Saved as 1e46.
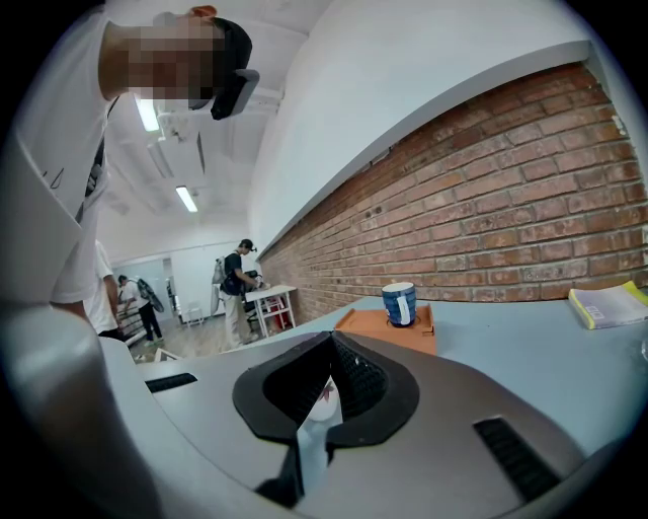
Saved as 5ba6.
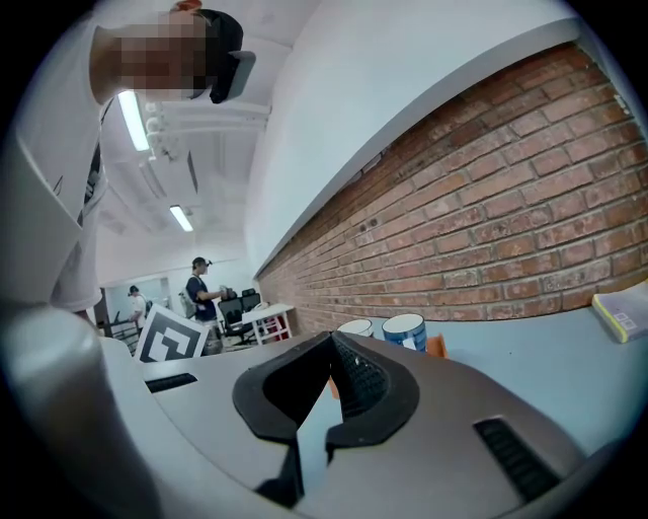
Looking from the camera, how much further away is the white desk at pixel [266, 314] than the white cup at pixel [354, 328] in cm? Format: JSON {"result_cm": 134.5}
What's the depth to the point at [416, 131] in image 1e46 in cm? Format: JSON {"result_cm": 45.6}
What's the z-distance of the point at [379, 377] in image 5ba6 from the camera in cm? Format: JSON {"result_cm": 6.2}
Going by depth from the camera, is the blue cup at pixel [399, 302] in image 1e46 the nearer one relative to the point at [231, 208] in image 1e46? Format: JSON {"result": true}
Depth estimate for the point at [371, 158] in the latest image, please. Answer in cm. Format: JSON {"result_cm": 53.0}
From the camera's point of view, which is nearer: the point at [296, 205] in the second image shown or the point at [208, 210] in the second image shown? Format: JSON {"result": "point at [296, 205] in the second image shown"}
